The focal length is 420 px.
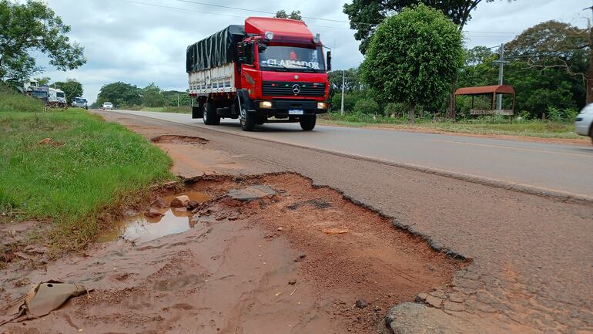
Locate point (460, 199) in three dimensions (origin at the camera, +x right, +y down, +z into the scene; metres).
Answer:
(1.70, 0.34, 4.34)

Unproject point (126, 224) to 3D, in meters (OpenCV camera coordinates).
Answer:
(-1.74, 0.59, 4.28)

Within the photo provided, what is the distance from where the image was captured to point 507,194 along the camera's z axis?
453 cm

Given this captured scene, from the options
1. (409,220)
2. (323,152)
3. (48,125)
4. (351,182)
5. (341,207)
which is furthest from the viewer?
(48,125)

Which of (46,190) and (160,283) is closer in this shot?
(160,283)

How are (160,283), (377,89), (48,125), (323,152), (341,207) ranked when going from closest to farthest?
(160,283), (341,207), (323,152), (48,125), (377,89)

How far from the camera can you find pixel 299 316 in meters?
2.44

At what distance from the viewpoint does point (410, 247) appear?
10.5ft

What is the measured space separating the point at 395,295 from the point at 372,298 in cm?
14

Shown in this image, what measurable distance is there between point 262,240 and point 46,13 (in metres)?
31.6

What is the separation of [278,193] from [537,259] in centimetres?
297

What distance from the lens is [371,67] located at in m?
22.2

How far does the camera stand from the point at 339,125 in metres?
20.1

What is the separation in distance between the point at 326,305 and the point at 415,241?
1.12 meters

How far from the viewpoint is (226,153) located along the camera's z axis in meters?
8.19

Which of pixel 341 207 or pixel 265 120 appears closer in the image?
pixel 341 207

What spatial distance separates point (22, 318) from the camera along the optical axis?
7.92 ft

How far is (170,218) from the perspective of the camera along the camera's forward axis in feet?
15.1

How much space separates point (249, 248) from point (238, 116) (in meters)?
11.8

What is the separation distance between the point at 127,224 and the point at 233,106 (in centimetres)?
1057

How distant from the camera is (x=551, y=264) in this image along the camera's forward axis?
2693mm

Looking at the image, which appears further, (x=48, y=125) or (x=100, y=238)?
(x=48, y=125)

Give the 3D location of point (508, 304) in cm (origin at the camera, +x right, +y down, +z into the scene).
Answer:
(115, 74, 226)
